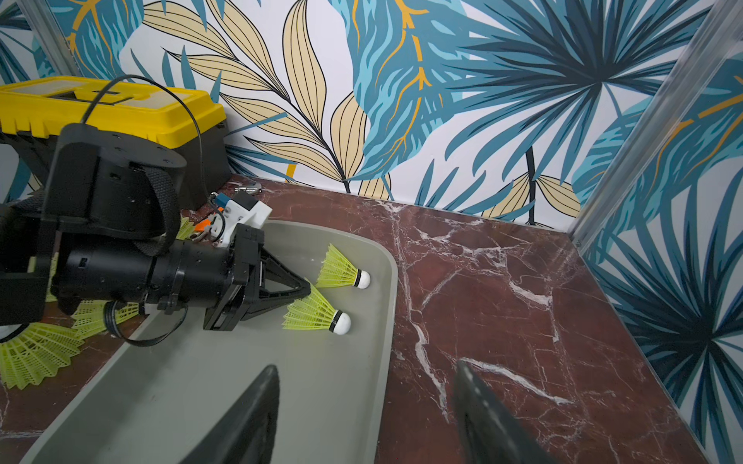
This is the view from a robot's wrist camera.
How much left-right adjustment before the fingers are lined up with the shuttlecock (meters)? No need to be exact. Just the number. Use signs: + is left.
+0.06
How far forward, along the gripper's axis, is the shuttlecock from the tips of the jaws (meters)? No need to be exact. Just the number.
0.19
